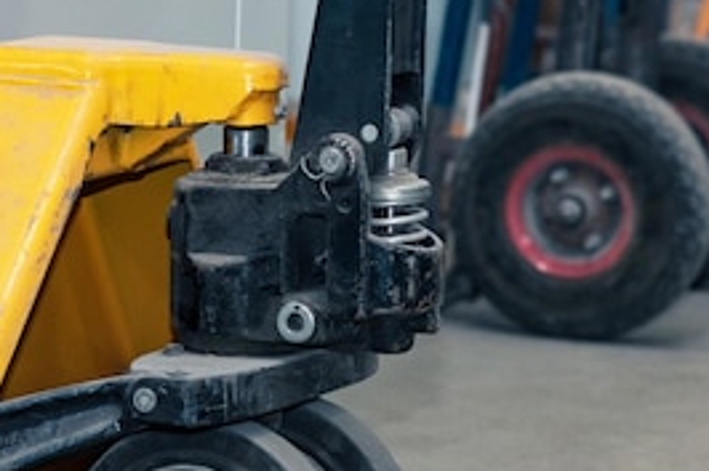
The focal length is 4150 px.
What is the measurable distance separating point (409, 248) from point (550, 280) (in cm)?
434

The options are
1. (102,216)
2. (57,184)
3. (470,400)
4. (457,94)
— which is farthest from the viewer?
(457,94)

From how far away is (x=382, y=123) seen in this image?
16.4 feet

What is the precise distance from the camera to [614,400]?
837 cm

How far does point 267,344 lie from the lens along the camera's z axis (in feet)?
16.4

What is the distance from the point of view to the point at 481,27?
10.2m

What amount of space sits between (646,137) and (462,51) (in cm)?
103

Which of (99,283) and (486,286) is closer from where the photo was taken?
(99,283)

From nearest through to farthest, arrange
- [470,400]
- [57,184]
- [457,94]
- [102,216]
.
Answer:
[57,184] → [102,216] → [470,400] → [457,94]

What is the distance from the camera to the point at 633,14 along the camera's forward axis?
1004cm

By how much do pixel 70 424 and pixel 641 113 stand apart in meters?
4.20

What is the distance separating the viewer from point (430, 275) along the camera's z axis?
5046mm

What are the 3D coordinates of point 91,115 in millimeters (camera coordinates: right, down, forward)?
(-312, -143, 4941)

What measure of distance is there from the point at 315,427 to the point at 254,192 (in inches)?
14.4

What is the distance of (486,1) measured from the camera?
1021 centimetres

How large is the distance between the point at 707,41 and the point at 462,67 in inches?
32.8

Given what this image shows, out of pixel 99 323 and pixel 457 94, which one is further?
pixel 457 94

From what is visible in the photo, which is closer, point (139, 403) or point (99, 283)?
point (139, 403)

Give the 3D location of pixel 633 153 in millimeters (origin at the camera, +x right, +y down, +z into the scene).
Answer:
(608, -180, 9090)

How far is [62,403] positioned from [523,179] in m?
4.37

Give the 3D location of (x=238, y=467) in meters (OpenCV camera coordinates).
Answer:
(-0.14, 0.27, 4.91)

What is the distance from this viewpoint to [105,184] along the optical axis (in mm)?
5692

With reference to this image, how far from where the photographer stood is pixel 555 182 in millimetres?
9289
